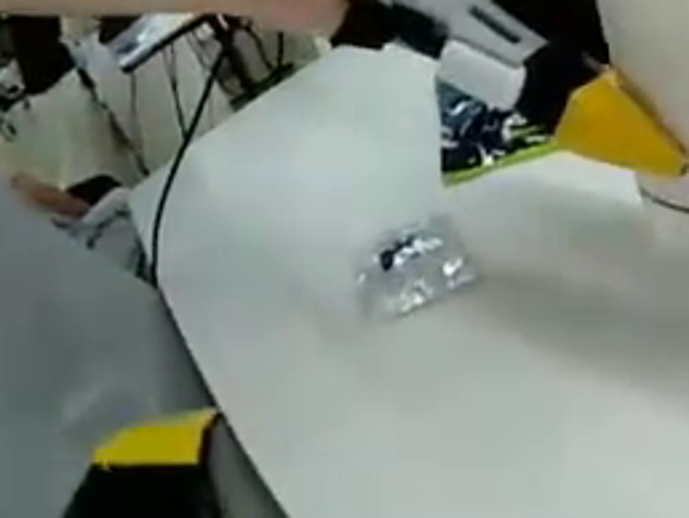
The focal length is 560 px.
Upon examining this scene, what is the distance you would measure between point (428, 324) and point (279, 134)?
0.316 meters

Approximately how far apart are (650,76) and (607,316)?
10.4 cm

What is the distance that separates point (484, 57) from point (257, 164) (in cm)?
33.4

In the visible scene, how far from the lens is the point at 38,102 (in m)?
1.766

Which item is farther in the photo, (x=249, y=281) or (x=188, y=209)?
(x=188, y=209)

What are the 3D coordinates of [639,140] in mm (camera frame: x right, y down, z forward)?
(103, -41, 175)

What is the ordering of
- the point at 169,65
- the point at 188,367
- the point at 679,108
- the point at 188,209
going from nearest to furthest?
1. the point at 679,108
2. the point at 188,367
3. the point at 188,209
4. the point at 169,65

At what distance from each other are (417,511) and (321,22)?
21.9cm

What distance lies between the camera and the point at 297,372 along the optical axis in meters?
0.284

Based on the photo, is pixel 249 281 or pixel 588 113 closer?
pixel 588 113

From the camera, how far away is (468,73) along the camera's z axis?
0.197 m

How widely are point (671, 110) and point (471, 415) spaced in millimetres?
142

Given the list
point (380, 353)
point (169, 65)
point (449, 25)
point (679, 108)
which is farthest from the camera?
point (169, 65)

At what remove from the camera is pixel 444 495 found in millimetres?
199

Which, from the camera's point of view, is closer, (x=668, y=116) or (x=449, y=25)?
(x=668, y=116)

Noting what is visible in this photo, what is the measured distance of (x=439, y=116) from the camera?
41.3cm

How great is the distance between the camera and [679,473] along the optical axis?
0.156m

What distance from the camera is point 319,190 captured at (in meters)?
0.410

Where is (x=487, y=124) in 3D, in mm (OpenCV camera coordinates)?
(97, -93, 369)

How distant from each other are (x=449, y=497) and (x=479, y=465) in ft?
0.056

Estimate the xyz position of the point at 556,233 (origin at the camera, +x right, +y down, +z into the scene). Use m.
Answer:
(0.106, -0.012, 0.267)

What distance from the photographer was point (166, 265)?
0.436 meters

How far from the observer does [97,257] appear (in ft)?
1.314
